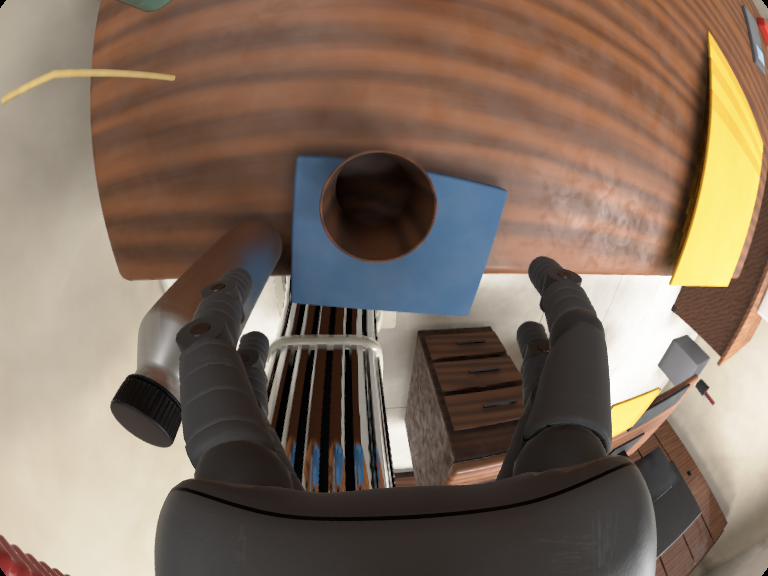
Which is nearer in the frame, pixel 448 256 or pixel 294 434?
pixel 448 256

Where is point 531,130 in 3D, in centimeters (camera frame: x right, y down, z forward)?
(18.1, -19.3, 28.2)

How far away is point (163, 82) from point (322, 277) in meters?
0.325

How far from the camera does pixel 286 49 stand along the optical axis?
216mm

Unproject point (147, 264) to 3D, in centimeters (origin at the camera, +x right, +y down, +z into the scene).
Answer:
(-34.4, -3.4, 31.7)

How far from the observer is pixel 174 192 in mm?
277

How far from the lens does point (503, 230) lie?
348mm

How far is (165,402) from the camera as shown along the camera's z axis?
112 millimetres

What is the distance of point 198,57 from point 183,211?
193 millimetres

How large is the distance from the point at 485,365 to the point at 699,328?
2191 millimetres

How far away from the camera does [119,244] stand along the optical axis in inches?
11.56

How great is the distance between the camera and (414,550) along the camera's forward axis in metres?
0.021

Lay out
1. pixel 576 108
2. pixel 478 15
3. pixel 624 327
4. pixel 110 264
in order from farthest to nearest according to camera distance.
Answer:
pixel 624 327 > pixel 110 264 > pixel 576 108 > pixel 478 15

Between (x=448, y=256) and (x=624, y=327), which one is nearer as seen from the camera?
(x=448, y=256)

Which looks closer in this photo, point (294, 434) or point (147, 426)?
point (147, 426)

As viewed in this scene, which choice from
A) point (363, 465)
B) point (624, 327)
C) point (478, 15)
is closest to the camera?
point (478, 15)

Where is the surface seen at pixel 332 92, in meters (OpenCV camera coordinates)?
(-0.054, -0.205, 0.249)

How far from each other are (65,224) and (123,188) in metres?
0.720

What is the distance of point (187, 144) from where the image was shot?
25.1 centimetres

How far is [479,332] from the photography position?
133.0 centimetres

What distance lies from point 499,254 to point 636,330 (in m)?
2.341

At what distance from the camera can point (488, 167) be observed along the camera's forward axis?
30.5 centimetres

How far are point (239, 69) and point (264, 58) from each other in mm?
30
